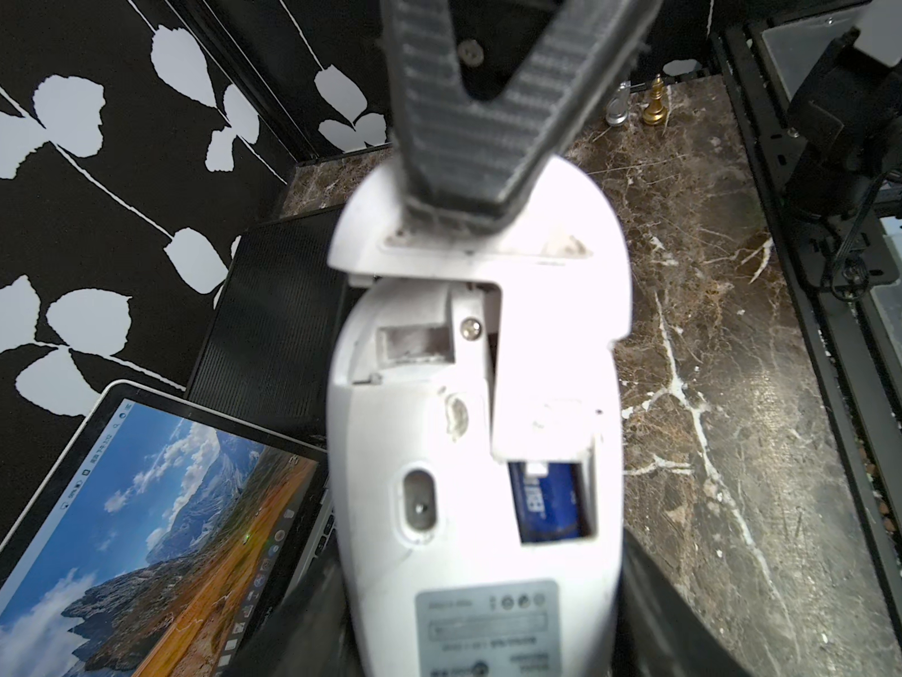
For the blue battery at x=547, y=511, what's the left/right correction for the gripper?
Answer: right by 0.5 in
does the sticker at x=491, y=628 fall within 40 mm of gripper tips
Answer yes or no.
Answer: yes
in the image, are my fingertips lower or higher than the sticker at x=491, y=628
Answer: higher
